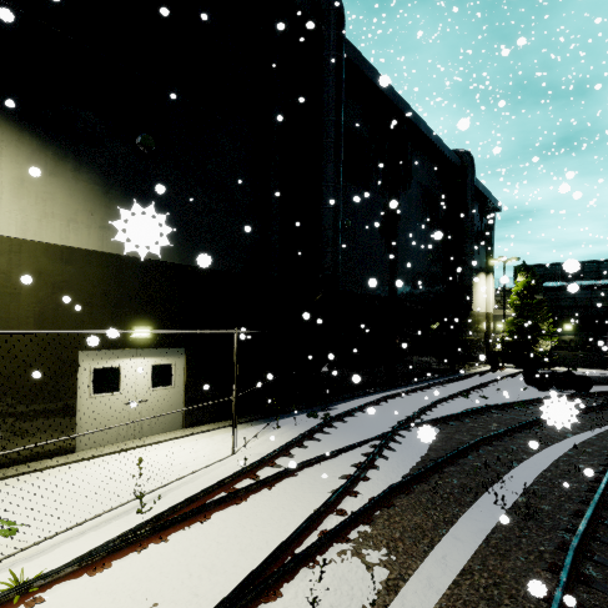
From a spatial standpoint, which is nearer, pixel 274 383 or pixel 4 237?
pixel 4 237

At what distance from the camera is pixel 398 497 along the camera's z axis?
23.2 feet

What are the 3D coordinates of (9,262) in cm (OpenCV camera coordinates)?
(-633, -85, 904)

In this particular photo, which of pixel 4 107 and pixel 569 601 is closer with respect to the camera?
pixel 569 601

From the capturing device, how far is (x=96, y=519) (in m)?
6.62

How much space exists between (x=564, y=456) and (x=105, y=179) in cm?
1389

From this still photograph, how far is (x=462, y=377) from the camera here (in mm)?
25340

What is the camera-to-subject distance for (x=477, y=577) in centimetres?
488

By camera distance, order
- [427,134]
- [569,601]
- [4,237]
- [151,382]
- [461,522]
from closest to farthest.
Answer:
[569,601]
[461,522]
[4,237]
[151,382]
[427,134]

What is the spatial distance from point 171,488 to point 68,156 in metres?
8.04

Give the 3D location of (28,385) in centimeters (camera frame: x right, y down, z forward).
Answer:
(-613, 185, 920)

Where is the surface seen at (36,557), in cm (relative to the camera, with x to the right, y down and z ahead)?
(-357, 342, 540)

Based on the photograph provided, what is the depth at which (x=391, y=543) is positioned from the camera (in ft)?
18.4

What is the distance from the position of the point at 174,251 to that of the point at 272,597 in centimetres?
977

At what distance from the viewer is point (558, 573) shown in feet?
15.6

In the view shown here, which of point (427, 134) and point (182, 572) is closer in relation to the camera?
point (182, 572)

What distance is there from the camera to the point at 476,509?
22.8 feet

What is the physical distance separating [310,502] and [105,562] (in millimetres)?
3151

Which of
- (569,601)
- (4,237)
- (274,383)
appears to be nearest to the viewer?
(569,601)

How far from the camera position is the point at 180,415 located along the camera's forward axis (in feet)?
40.0

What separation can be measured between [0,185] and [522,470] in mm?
13256

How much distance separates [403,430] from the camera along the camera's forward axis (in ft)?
37.7

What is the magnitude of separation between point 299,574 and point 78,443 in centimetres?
758
